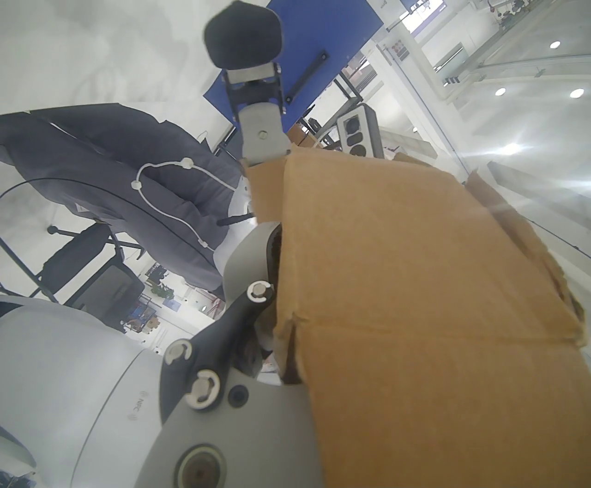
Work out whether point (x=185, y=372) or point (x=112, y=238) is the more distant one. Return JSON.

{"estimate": "point (x=112, y=238)"}

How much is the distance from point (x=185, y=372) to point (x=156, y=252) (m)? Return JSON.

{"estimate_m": 0.796}

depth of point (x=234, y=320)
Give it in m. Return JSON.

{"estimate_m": 0.078}

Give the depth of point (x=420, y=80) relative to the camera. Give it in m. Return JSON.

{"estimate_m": 4.471}

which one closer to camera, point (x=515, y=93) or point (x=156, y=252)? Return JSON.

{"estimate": "point (x=156, y=252)"}

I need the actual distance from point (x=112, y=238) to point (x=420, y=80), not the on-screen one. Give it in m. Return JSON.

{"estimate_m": 6.095}

